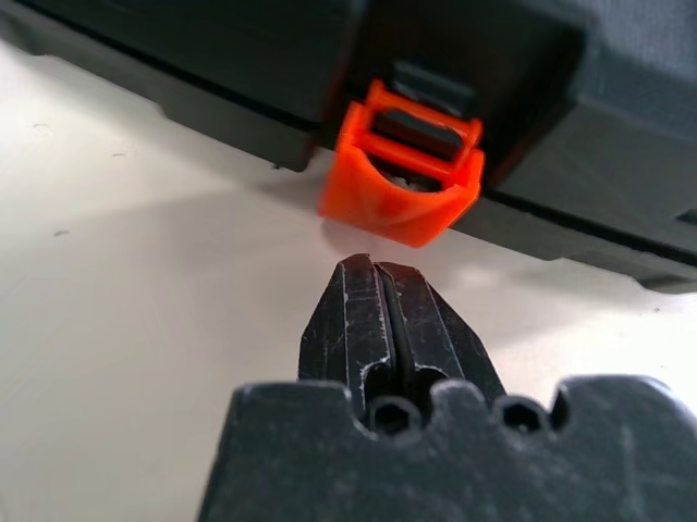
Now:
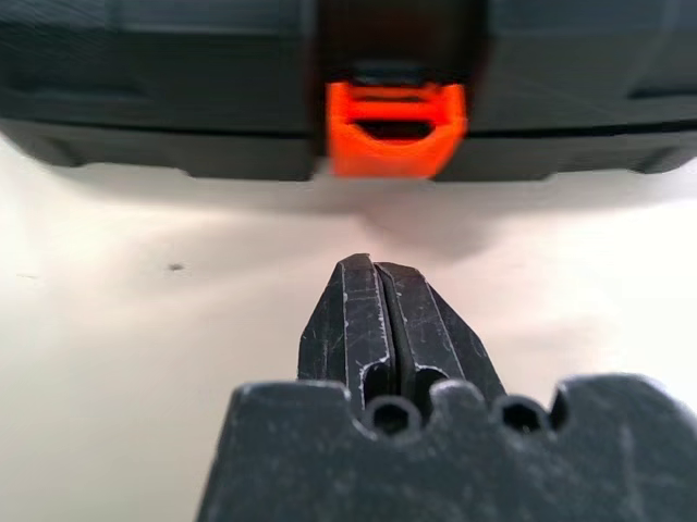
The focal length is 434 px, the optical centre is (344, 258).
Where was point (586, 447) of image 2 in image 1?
on the gripper
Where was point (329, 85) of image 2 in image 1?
moved
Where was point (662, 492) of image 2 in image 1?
on the gripper
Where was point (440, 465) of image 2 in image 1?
on the gripper
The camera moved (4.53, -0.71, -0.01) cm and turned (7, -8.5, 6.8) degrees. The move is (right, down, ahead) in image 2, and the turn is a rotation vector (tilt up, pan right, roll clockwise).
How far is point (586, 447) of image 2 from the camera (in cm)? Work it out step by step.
Match in image 1: it moves with the camera, so can't triangulate
Estimated depth ≈ 4.7 cm
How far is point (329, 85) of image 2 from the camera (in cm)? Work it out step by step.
Match in image 1: it moved, so can't triangulate
Estimated depth ≈ 9.5 cm
